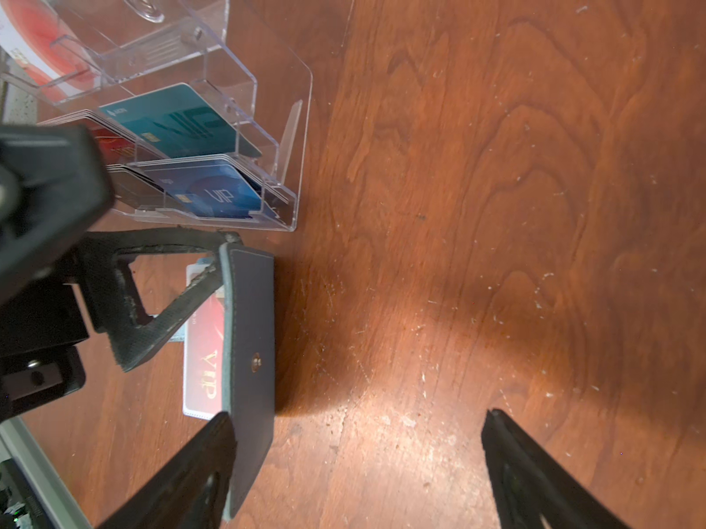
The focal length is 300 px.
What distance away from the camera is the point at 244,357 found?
156 mm

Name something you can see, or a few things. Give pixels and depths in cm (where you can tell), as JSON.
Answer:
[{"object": "red circle", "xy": [34, 59], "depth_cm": 20.0}, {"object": "red credit card", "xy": [202, 361], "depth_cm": 20.1}, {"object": "clear acrylic rack", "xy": [245, 114]}]

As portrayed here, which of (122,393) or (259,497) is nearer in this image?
(259,497)

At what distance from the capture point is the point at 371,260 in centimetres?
17.4

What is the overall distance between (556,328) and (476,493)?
83 millimetres

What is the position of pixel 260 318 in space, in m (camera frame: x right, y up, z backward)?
(-0.054, -0.029, -0.177)

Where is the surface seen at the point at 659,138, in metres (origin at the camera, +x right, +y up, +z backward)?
(0.124, 0.048, -0.117)

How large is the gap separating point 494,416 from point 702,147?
127 mm

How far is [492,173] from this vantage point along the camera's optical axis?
146 millimetres

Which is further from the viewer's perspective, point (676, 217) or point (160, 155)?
point (160, 155)

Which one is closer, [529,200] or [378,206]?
[529,200]

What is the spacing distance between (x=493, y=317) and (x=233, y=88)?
16.7 cm

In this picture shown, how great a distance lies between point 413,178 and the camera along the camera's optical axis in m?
0.17

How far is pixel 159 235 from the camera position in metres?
0.15

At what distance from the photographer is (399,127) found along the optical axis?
17.0cm

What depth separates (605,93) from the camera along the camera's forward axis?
12.6 centimetres

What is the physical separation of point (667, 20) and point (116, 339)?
27.5cm

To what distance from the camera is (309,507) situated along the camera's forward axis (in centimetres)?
18.7
